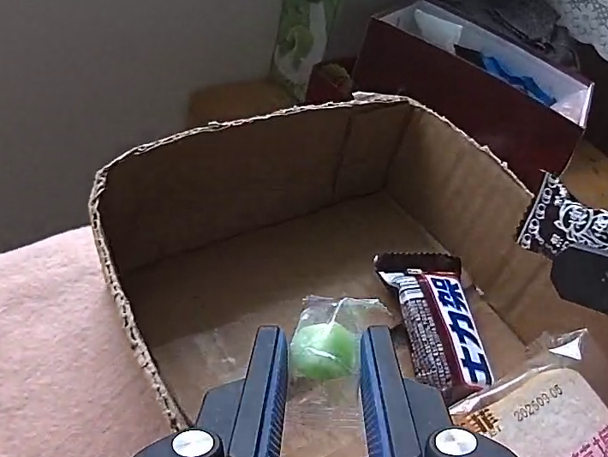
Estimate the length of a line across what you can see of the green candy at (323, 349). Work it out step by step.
Real size: about 1.3 cm
Edge pixels: (323, 323), (323, 380)
Size in pixels = 380 - 323 = 57 px
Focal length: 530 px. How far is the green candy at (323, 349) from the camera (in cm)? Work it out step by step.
Depth = focal length * real size / size in pixels = 530 * 1.3 / 57 = 12.1 cm
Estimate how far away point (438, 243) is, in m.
0.270
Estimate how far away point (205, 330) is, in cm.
21.1
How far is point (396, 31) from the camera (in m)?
0.638
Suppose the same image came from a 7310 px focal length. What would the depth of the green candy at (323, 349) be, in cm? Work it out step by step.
Depth = focal length * real size / size in pixels = 7310 * 1.3 / 57 = 166.7 cm
